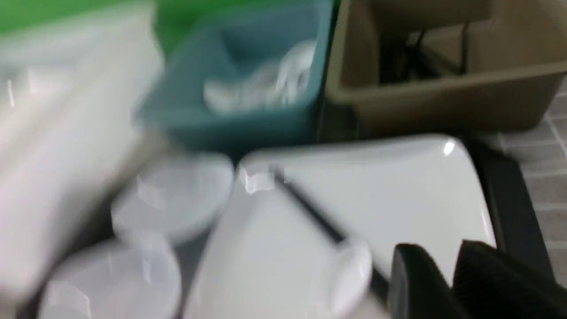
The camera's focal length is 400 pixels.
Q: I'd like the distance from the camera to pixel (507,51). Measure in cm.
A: 46.0cm
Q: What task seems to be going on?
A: Possibly picking up or sorting utensils
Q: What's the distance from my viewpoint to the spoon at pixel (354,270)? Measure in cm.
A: 31.2cm
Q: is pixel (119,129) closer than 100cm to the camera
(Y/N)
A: Y
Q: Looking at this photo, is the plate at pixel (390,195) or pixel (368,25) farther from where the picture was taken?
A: Pixel (368,25)
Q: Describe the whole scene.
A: A blurry view shows a utensil with a dark handle lying on a large white surface, with pale rounded items to its left. Behind are a blue bin with whitish contents and a brown bin with dark items inside. Dark gripper fingers show at the bottom right.
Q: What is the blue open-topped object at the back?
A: A bin
